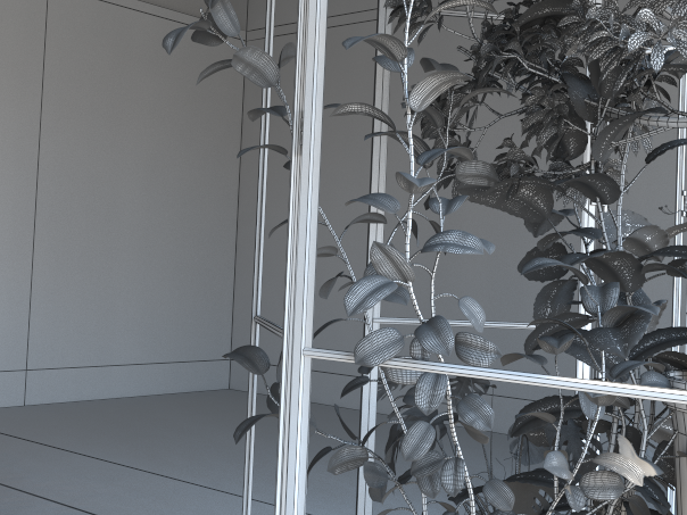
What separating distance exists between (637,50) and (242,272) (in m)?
8.79

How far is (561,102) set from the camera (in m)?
3.06

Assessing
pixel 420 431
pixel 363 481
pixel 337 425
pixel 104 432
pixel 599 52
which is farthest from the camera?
pixel 337 425

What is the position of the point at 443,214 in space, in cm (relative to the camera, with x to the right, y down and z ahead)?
(22, -10, 223)

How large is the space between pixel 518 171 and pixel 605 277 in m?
0.39

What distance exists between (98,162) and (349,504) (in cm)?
488

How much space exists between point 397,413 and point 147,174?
755 centimetres

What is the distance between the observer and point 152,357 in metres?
9.98

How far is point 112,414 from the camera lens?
863cm

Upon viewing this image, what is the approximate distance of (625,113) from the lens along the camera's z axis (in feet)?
9.55

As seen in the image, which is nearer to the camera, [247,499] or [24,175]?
[247,499]

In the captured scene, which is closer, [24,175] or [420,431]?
[420,431]

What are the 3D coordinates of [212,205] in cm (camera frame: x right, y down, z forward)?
(-138, -55, 1054)

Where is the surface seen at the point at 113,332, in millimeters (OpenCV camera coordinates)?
(-2204, 718, 9591)

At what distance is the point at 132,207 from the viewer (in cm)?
973

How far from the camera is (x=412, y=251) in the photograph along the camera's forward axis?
9.36 metres

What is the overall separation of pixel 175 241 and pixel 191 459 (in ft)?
12.3

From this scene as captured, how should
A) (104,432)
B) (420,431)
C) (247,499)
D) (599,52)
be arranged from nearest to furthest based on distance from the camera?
1. (599,52)
2. (420,431)
3. (247,499)
4. (104,432)

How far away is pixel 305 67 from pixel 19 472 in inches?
178

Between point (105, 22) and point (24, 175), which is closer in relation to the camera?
point (24, 175)

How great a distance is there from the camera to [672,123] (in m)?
2.81

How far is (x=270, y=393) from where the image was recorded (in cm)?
284

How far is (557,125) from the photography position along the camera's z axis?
2.84m
